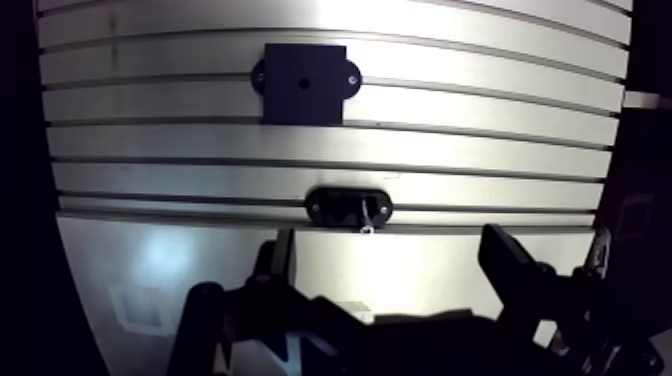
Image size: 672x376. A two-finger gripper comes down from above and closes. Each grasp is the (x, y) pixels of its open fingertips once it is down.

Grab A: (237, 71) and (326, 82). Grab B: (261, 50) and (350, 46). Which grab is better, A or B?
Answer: B

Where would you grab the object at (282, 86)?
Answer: [[259, 79], [350, 82]]

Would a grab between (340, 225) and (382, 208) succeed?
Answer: Yes

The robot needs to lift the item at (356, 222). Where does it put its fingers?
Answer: [[354, 243], [371, 196]]

